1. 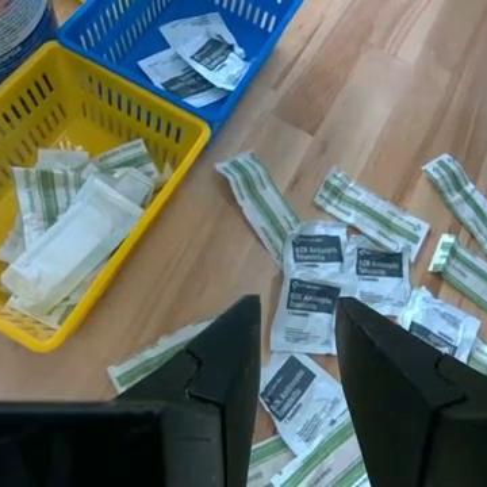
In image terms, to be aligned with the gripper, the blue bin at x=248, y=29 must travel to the right.
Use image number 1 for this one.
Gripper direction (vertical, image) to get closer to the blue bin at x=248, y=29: up.
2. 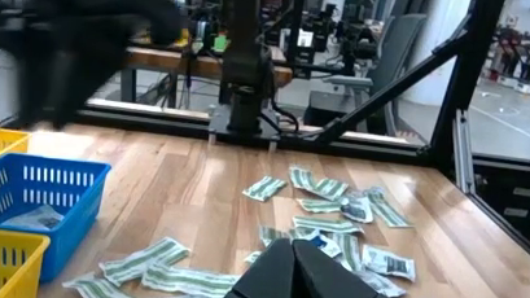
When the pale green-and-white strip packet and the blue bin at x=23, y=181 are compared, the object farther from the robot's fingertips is the blue bin.
